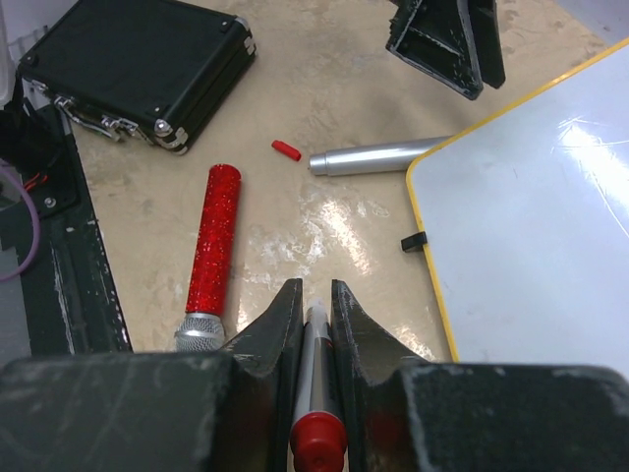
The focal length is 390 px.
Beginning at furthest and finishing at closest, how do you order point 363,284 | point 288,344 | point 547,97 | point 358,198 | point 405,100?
point 405,100 > point 358,198 > point 363,284 > point 547,97 > point 288,344

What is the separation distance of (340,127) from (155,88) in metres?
0.247

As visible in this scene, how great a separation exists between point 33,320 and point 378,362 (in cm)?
53.3

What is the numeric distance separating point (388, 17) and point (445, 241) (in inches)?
15.00

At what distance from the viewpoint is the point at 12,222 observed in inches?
20.59

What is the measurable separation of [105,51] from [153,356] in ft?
2.145

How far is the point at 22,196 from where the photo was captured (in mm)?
536

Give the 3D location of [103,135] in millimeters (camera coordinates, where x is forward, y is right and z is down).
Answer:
(566, -323, -158)

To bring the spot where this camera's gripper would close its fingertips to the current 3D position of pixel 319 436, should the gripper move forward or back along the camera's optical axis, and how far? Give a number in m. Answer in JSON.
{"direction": "back", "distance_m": 0.071}

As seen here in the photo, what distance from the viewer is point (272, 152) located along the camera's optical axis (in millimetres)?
510

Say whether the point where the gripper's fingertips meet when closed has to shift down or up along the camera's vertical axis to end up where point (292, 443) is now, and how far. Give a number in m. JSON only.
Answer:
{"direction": "down", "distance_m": 0.025}

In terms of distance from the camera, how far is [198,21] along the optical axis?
1.768ft

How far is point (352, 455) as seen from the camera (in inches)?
2.95

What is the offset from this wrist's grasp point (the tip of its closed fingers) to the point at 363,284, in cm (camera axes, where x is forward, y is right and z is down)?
(27.8, 4.6, 2.9)

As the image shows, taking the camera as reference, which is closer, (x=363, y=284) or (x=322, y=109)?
(x=363, y=284)

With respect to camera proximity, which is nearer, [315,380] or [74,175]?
[315,380]

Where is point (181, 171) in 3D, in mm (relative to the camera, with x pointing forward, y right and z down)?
(521, -191, -95)

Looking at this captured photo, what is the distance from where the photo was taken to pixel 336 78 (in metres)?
0.542

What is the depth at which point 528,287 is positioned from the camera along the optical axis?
329mm

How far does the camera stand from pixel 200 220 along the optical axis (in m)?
0.488

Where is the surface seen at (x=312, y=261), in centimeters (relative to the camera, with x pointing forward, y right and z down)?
(44.6, -1.2, 2.2)

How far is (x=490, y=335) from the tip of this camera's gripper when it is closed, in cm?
25.3

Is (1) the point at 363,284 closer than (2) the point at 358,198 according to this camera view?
Yes

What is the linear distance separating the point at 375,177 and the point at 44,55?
520mm

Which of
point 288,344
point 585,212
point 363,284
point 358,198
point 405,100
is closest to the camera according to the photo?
point 288,344

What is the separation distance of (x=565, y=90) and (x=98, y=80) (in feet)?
1.846

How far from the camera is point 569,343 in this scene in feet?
0.985
